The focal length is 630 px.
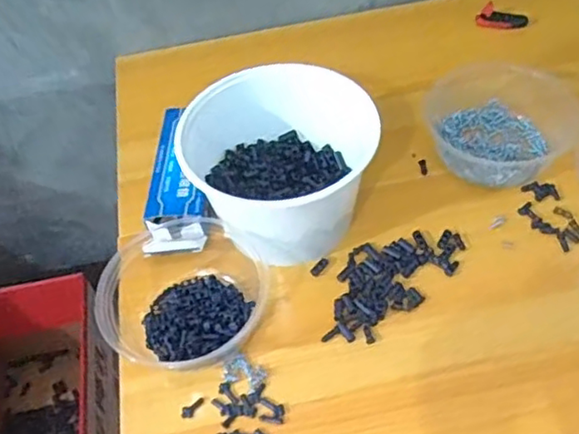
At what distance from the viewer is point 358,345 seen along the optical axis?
50.9 centimetres

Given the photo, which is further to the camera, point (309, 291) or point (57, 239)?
point (57, 239)

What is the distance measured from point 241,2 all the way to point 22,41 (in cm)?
27.1

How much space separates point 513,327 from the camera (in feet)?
1.674

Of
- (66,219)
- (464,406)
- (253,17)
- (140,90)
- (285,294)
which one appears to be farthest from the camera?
(66,219)

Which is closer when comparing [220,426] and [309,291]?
[220,426]

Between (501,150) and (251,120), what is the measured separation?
0.812 ft

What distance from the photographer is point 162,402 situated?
19.32 inches

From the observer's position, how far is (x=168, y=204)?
0.585 m

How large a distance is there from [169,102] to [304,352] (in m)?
0.331

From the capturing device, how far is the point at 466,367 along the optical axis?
1.608 ft

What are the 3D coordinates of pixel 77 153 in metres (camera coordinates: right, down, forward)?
(-0.311, -0.093, 0.917)

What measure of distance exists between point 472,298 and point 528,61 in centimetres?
33.4

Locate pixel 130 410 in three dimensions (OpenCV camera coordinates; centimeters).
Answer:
(-12.5, 15.2, 49.1)

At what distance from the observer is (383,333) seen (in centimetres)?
51.1

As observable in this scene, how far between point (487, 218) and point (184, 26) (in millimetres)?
459

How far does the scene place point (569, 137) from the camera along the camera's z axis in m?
0.601

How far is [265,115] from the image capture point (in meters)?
0.598

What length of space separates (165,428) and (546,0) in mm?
623

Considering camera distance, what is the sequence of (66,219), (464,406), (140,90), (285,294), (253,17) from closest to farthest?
(464,406) → (285,294) → (140,90) → (253,17) → (66,219)

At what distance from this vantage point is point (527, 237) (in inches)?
21.93

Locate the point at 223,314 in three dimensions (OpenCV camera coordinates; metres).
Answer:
(-0.056, 0.082, 0.525)

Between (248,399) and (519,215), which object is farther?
(519,215)
